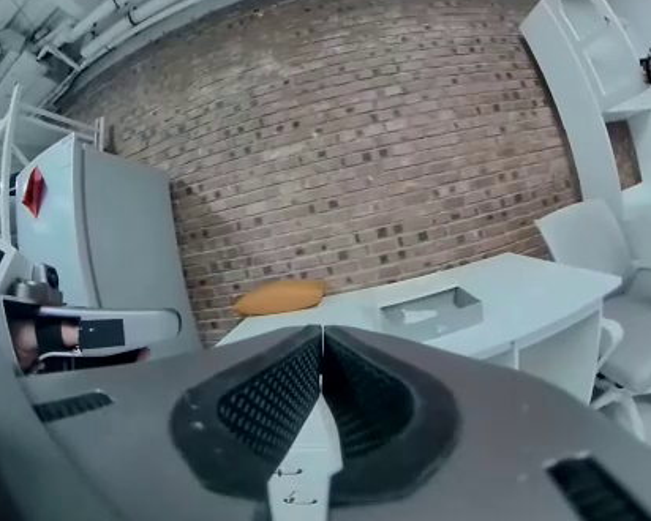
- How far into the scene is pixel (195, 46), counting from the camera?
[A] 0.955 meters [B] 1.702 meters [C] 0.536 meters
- [A]
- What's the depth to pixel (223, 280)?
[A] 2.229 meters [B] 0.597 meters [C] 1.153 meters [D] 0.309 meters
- [C]
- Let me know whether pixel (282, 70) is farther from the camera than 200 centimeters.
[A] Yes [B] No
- [B]
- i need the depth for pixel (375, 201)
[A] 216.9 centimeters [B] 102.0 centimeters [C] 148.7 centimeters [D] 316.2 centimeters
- [B]
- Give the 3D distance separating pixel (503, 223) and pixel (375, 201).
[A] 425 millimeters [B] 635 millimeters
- [B]
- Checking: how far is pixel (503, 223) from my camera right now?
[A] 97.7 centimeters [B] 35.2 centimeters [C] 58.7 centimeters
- [A]
